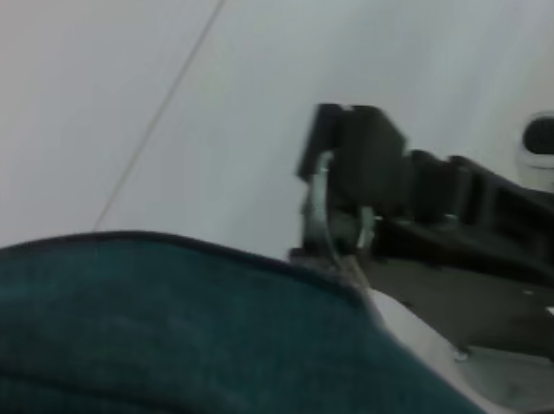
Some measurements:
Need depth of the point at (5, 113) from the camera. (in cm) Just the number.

60.9

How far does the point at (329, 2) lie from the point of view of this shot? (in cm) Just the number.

88.3

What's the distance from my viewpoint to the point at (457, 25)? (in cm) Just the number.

117.8

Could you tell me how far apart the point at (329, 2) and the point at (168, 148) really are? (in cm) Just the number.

21.4

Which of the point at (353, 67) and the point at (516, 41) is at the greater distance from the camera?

point at (516, 41)

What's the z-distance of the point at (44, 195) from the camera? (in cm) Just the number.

67.8

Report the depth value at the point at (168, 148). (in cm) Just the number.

77.5

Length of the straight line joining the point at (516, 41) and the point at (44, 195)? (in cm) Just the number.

89.9

